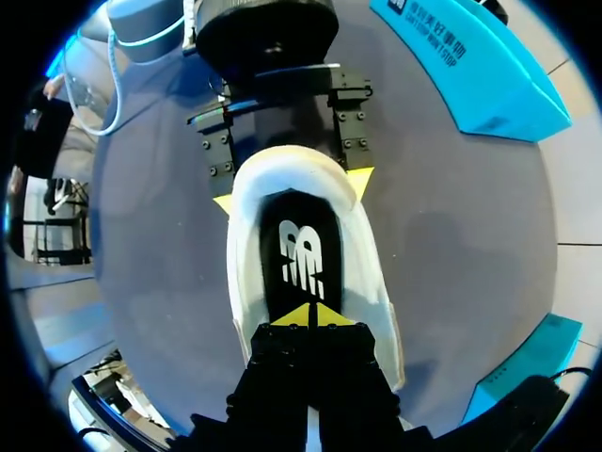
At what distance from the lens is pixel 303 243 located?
139 mm

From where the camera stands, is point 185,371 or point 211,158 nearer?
point 211,158

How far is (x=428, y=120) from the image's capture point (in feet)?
0.614

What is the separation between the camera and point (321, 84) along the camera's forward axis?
102 mm

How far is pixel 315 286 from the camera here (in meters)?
0.143

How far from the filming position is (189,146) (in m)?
0.188

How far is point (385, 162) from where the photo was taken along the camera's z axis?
7.32 inches

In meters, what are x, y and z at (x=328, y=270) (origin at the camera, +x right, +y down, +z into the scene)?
(0.010, 0.028, 0.139)

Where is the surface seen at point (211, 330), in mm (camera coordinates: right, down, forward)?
(-117, 112, 183)

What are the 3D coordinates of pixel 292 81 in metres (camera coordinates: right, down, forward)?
(-0.014, -0.095, 0.099)

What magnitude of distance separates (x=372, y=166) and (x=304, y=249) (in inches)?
3.01

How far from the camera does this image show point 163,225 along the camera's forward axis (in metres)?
0.186

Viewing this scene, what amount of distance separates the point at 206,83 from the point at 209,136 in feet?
0.587

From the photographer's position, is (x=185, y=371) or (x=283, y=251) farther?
(x=185, y=371)

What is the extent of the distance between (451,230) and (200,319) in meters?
0.302

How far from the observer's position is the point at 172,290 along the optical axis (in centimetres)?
18.4

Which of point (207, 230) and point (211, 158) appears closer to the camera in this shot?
point (211, 158)

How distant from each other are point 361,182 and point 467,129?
194 mm

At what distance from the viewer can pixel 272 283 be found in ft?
0.460

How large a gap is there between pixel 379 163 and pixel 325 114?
0.258 feet

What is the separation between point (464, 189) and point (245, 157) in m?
0.253
